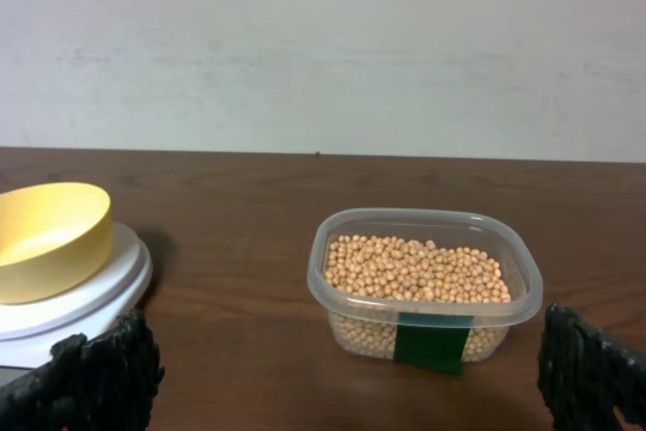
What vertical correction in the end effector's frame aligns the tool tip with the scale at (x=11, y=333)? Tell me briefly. The gripper should go 5 inches down.
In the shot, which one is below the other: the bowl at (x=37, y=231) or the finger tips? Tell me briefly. The finger tips appear below the bowl at (x=37, y=231) in the shot.
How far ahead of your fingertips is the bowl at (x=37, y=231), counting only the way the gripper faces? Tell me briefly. The bowl at (x=37, y=231): 9 inches.
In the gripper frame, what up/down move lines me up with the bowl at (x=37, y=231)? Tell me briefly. Shift 3 inches down.
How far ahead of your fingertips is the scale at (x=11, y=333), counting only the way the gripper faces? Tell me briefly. The scale: 6 inches.
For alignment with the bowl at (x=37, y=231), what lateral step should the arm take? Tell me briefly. Best guess: 11 inches left.
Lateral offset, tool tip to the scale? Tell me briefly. Roughly 9 inches left.
